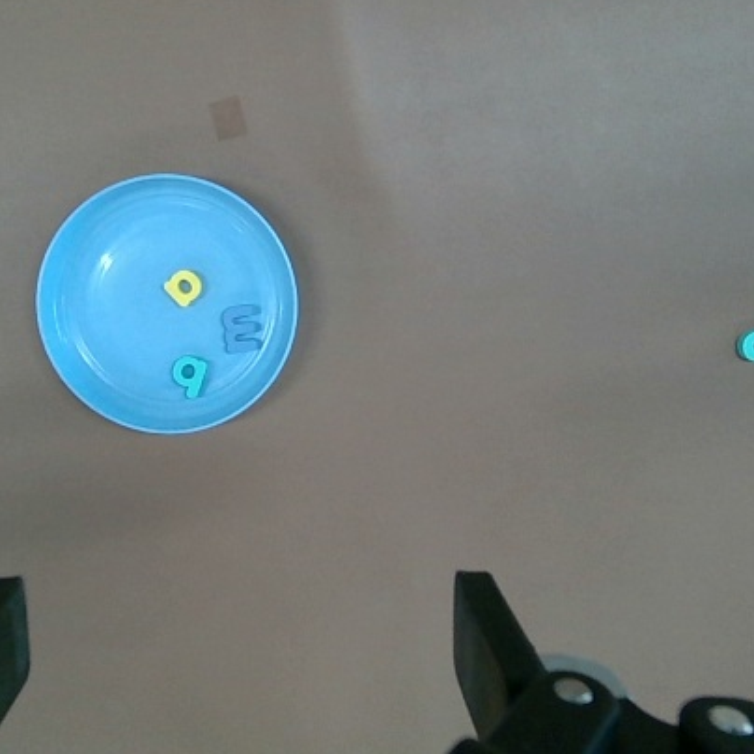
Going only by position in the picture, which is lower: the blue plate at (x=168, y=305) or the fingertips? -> The fingertips.
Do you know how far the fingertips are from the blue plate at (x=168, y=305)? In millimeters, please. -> 418 millimeters.
